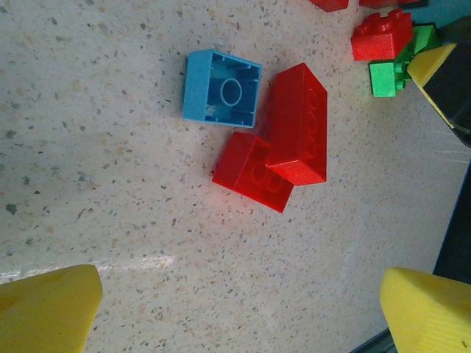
- Suppose I flip the picture like a mirror. Where does the long red plastic brick at (298,112) land relative to the small blue studded plastic brick at (223,81): right or left?
- Left.
- Project the centers of the small blue studded plastic brick at (223,81) and the long red plastic brick at (298,112) onto the image's horizontal axis. Which end of the resulting interval, right or left, comes from the long red plastic brick at (298,112)?
- Right.
